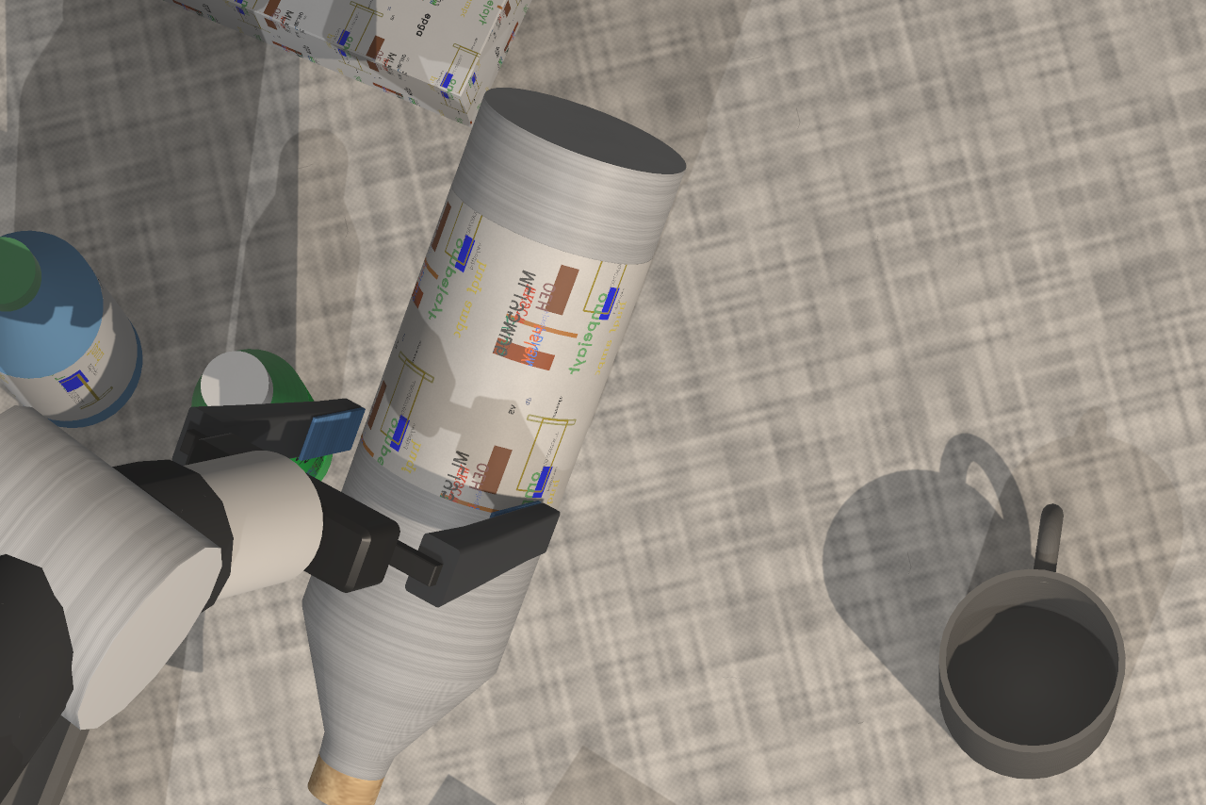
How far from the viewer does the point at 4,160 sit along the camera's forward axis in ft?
6.732

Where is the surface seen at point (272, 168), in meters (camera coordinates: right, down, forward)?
(-0.156, -0.110, 2.041)

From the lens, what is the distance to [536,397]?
1.760 meters

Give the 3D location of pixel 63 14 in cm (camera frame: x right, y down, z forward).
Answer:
(-25.8, -18.5, 206.6)

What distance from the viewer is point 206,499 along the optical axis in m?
1.589

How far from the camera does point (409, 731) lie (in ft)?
5.984

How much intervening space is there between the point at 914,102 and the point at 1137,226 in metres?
0.120

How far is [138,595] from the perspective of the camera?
4.927 ft

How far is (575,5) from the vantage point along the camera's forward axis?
2048 mm

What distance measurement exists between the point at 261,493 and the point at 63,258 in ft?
1.020

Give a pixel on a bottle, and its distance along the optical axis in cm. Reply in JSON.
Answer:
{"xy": [483, 406], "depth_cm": 175.8}

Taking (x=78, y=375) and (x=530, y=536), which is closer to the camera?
(x=530, y=536)

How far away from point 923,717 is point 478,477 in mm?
296

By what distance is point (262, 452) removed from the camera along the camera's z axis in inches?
65.53

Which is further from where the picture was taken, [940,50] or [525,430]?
[940,50]

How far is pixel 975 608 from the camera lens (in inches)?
75.51

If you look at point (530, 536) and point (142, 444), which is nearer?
point (530, 536)

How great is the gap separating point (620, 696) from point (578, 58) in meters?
0.305
